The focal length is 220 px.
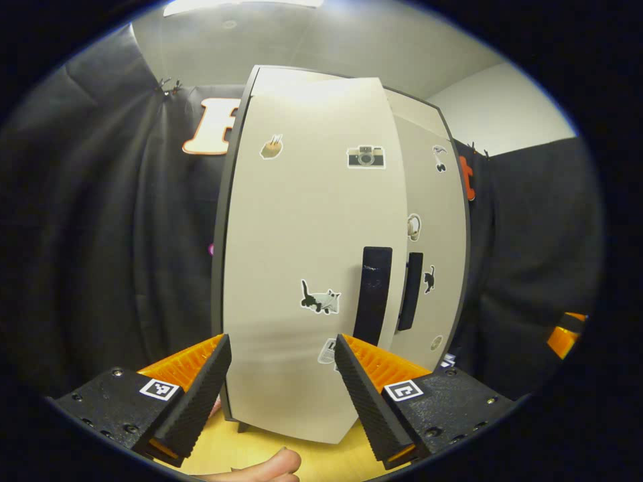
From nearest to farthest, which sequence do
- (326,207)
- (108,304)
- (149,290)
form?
(326,207), (108,304), (149,290)

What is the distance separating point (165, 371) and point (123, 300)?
0.627 metres

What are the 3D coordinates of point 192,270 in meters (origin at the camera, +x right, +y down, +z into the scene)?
(-0.422, 0.113, 0.609)

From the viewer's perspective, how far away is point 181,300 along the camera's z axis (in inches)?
23.44

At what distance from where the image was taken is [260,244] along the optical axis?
28.4 cm

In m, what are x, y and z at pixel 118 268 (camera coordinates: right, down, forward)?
(-0.588, 0.093, 0.414)

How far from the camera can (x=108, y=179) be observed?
1.171 feet

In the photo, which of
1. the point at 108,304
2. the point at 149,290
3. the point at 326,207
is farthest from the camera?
the point at 149,290

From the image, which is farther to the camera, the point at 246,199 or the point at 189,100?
the point at 189,100

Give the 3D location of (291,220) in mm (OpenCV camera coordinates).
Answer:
(-39, -31, 281)

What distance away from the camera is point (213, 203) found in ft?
2.014

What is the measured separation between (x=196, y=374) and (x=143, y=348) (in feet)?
2.351

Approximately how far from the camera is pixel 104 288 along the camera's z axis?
34.7cm

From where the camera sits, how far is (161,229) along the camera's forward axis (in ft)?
1.848

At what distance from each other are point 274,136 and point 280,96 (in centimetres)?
11.6

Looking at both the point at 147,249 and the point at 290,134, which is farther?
the point at 147,249

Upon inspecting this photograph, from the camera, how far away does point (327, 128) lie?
0.284 meters

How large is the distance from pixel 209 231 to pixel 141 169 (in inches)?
14.38

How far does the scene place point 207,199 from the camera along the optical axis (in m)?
0.608

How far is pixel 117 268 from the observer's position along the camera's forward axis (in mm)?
408

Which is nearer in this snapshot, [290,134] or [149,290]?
[290,134]

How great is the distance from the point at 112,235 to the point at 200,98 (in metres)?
0.684

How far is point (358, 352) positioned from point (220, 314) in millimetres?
243
